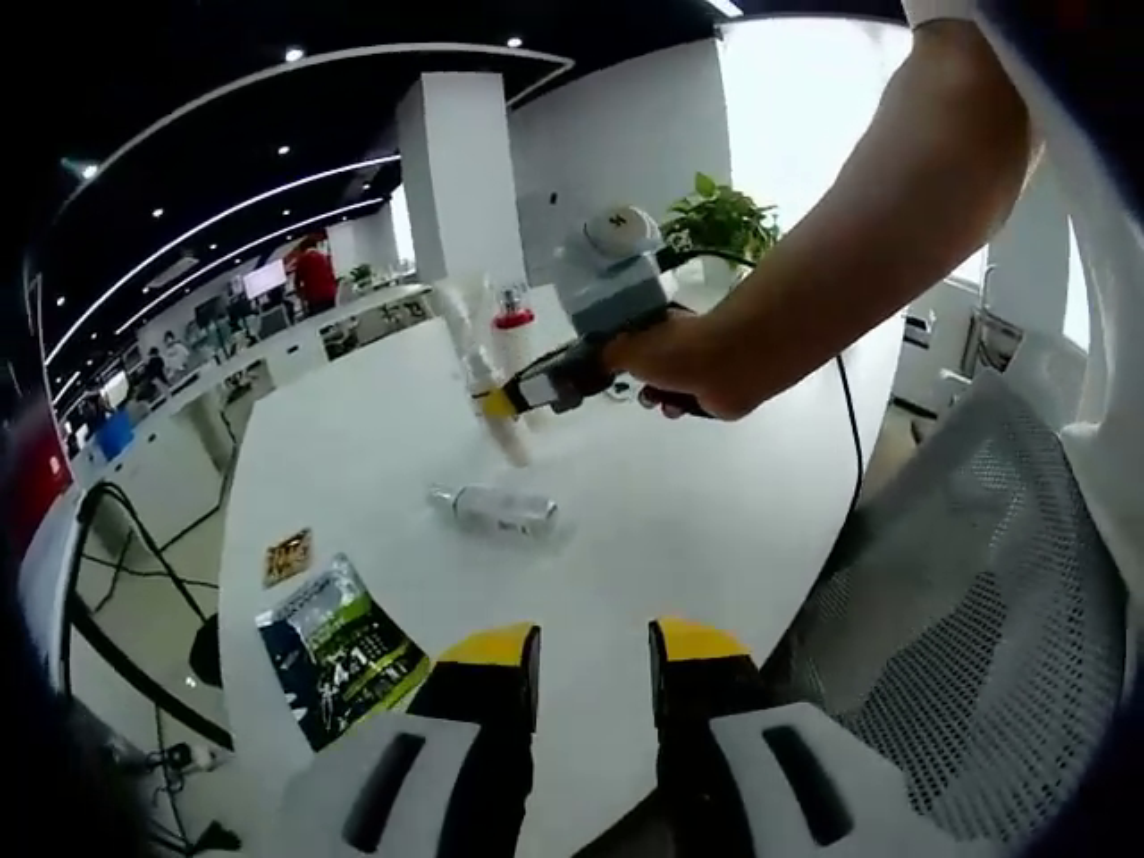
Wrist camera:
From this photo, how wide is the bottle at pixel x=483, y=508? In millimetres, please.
About 35 millimeters.
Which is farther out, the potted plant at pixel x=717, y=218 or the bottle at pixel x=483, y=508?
The potted plant.
